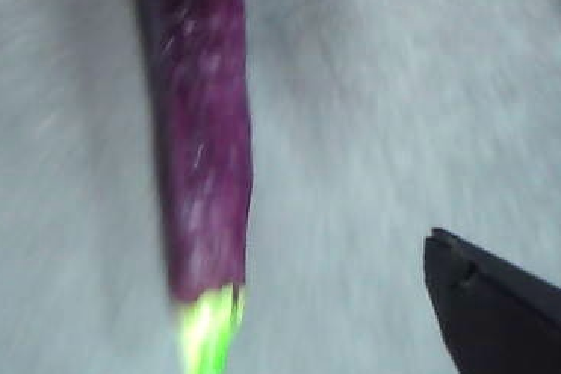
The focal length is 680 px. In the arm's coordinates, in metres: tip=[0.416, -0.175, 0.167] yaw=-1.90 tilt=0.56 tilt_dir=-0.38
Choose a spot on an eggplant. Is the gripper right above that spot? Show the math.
Eggplant: pixel (200, 130)
Where the gripper would land: (185, 254)
Error right in the picture ≈ 0.005 m
Error up in the picture ≈ 0.044 m
Picture right, in the arm's axes = (cos(yaw), sin(yaw)) = (cos(-1.90), sin(-1.90)) = (-0.323, -0.946)
Picture up, in the arm's axes = (-sin(yaw), cos(yaw)) = (0.946, -0.323)
Move = error right × picture right + error up × picture up = 0.005 × (-0.323, -0.946) + 0.044 × (0.946, -0.323) = (0.040, -0.019) m
New position = tip + move = (0.416, -0.175) + (0.040, -0.019) = (0.456, -0.194) m
Length of the move = √(0.040² + (-0.019)²) = 0.044 m
Lined up (within 0.02 m)? 0.044 ≥ 0.02, so no
